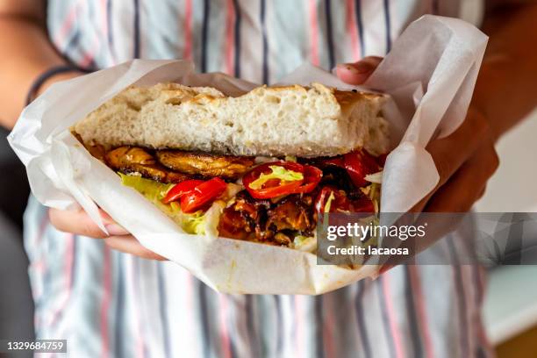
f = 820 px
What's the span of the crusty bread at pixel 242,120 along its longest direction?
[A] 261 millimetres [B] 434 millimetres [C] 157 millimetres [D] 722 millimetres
C
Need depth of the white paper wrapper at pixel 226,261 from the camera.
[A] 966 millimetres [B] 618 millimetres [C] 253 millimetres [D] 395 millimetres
D
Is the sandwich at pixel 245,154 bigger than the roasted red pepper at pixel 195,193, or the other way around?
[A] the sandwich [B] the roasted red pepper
A
